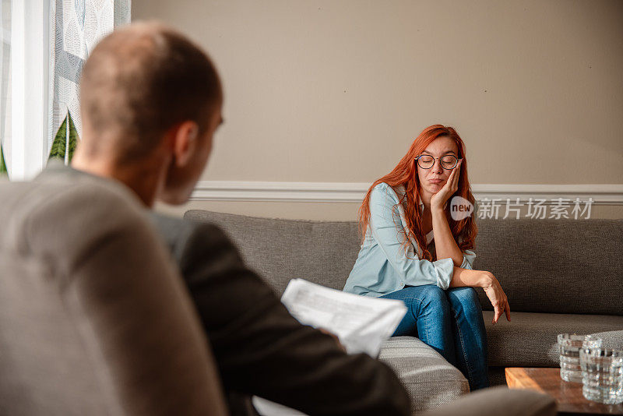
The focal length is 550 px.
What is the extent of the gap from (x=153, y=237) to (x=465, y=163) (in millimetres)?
1977

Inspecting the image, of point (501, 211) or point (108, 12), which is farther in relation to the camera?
point (501, 211)

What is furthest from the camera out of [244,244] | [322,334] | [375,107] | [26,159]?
[375,107]

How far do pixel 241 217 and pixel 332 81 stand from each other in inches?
36.6

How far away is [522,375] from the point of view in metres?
1.39

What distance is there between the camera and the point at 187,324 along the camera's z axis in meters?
0.47

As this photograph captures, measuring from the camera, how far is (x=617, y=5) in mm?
2822

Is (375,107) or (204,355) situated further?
(375,107)

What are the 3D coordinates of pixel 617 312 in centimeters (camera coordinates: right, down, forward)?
(136, 47, 243)

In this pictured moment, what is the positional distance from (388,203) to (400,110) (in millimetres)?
928

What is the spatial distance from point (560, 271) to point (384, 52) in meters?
1.41

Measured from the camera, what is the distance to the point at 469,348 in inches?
72.0

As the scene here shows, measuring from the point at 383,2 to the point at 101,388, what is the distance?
2813mm

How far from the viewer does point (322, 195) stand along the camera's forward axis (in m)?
2.96

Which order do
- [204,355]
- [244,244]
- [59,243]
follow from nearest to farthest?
[59,243] < [204,355] < [244,244]

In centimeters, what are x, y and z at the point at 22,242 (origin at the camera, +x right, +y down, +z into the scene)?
(-22, 3, 42)

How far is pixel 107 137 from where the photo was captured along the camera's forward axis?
2.06 feet

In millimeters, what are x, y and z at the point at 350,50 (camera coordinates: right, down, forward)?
(207, -847, 2936)

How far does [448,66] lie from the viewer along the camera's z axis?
2.88m

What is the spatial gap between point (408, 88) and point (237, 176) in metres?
1.04

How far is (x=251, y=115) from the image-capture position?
3021 millimetres

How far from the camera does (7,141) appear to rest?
1.97 meters
